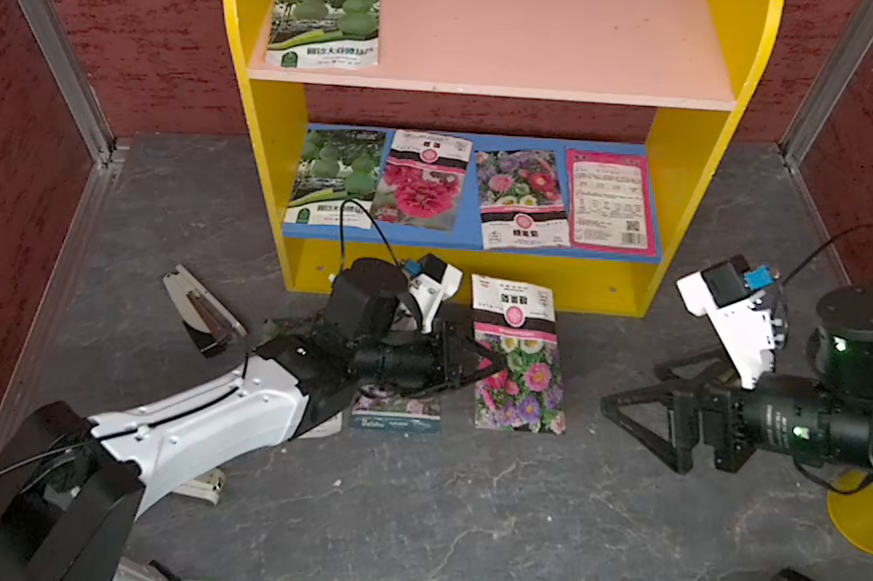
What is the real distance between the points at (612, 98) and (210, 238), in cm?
65.8
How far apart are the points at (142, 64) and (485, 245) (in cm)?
62.9
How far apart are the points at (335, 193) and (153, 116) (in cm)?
42.8
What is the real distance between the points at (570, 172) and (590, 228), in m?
0.094
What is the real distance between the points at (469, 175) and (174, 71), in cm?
51.6
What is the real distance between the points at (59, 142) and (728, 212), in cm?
106.2
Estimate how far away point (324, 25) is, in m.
0.773
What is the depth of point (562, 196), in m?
0.974
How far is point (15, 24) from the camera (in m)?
1.028
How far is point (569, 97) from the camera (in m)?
0.720
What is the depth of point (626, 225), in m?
0.946
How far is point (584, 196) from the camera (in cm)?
96.9
